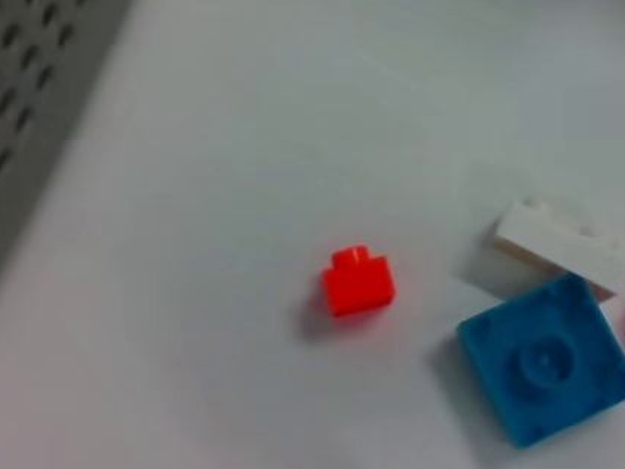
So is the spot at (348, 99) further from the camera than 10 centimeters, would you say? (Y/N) Y.
